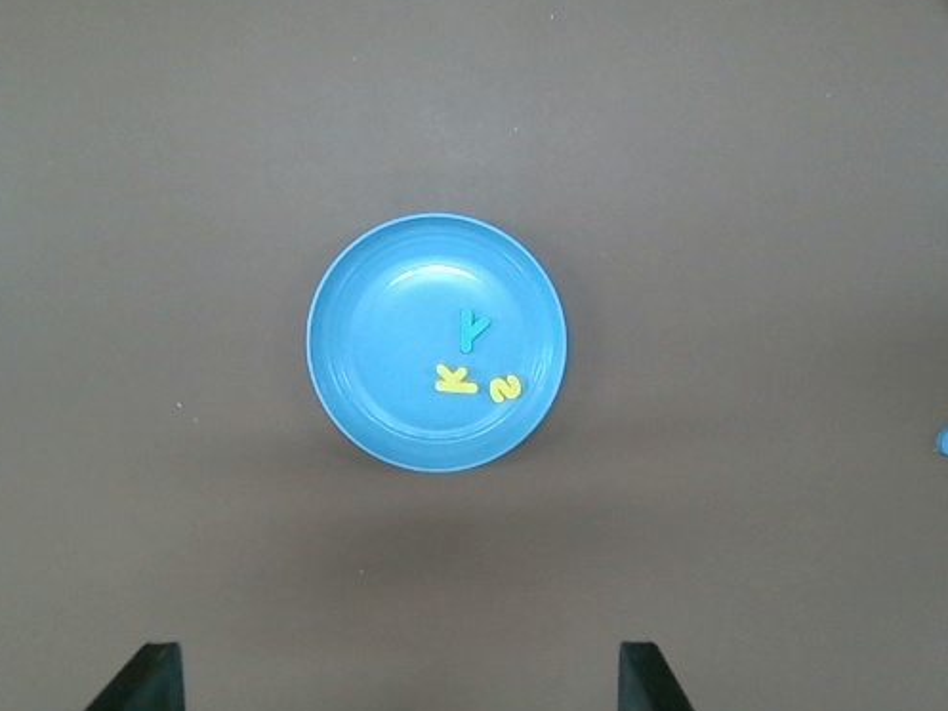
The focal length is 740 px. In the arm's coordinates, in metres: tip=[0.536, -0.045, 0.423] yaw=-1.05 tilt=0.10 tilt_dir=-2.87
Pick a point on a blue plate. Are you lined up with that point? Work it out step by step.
Blue plate: at (437, 332)
Where the gripper would land: (450, 361)
Gap right in the picture ≈ -0.009 m
Gap up in the picture ≈ 0.022 m
Picture right, in the arm's axes = (cos(yaw), sin(yaw)) = (cos(-1.05), sin(-1.05)) = (0.498, -0.867)
Picture up, in the arm's axes = (-sin(yaw), cos(yaw)) = (0.867, 0.498)
Move = gap right * picture right + gap up * picture up = -0.009 * (0.498, -0.867) + 0.022 * (0.867, 0.498) = (0.015, 0.019) m
Target = tip + move = (0.536, -0.045) + (0.015, 0.019) = (0.551, -0.026) m
Length of the move = sqrt(0.015^2 + 0.019^2) = 0.024 m
Lined up (within 0.02 m)? 0.024 >= 0.02, so no
